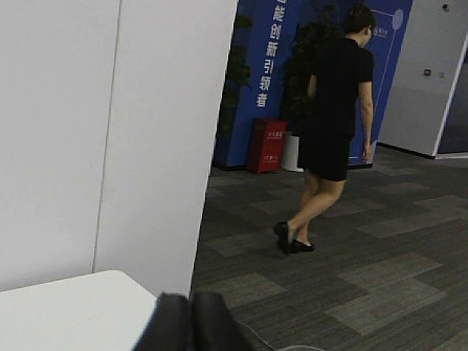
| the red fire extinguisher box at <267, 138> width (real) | 0.358m |
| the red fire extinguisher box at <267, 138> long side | 0.552m |
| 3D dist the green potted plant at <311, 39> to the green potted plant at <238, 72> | 0.919m |
